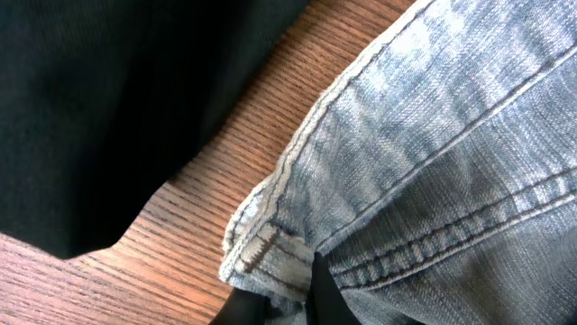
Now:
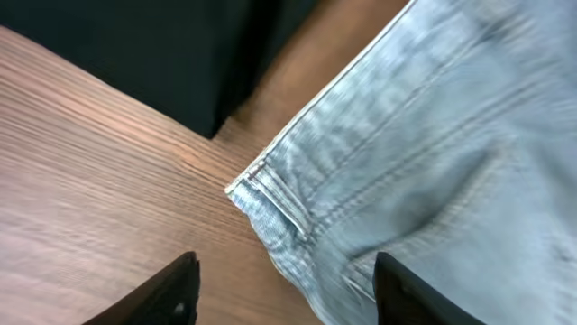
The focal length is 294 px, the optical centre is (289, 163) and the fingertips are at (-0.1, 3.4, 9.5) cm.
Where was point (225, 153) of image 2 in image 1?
[160, 242]
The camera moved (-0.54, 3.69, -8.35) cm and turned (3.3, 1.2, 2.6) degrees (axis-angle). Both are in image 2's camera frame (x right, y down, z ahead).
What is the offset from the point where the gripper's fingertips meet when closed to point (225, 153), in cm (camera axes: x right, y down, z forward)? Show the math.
Same point in image 1: (160, 242)
Lens distortion: small
Corrected for the turn = (160, 242) rotated by (-3.3, -1.2, -2.6) degrees = (154, 267)
Parallax in y = 267 − 153 = 114 px
Pixels from centre = 267 − 163 = 104 px
Depth = (focal length × move down − pixels from centre × move ahead) / parallax = (294 × 3.69 − 104 × (-8.35)) / 114 = (1084.86 − (-868.4)) / 114 = 1953.26 / 114 = 17.1 cm
Right of the camera = (x − centre x) × depth / focal length = (225 − 289) × 17.1 / 294 = -3.7 cm
Down from the camera = (y − centre y) × depth / focal length = (153 − 163) × 17.1 / 294 = -0.6 cm
From the fingertips = (right, down, depth) − fingertips = (-3.7, -0.6, 17.1) − (-0.1, 3.4, 9.5) = (-3.6, -4.0, 7.6) cm
Would closing now pinch that exact spot? no
